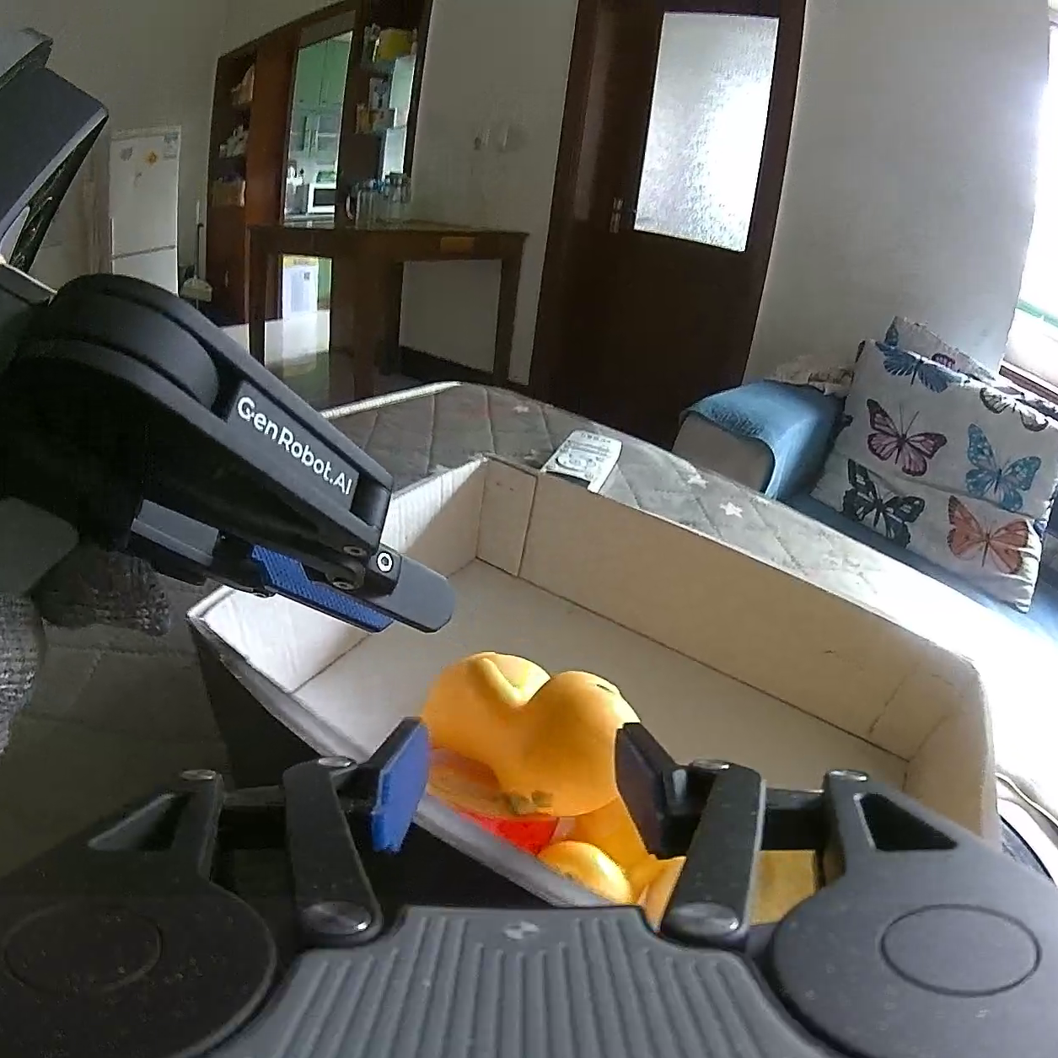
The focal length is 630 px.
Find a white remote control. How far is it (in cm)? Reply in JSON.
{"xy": [585, 456], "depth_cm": 49.3}
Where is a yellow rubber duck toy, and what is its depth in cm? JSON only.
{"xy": [547, 743], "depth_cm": 18.2}
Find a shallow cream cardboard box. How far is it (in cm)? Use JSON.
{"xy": [690, 549], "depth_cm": 29.3}
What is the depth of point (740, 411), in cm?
114.7
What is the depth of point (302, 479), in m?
0.113
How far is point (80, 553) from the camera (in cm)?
11.1
